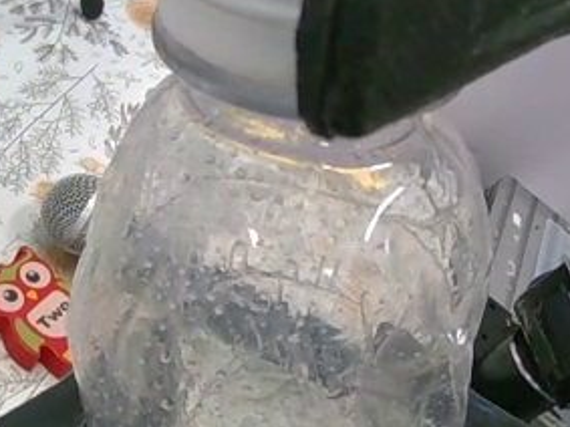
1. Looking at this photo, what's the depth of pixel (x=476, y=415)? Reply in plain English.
Somewhere near 4 in.
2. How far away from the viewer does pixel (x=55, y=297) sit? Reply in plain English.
Pixel (x=55, y=297) sits about 18 in away.
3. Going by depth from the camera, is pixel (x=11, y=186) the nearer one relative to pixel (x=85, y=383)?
no
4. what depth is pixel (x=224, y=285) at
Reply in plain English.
Somewhere near 3 in.
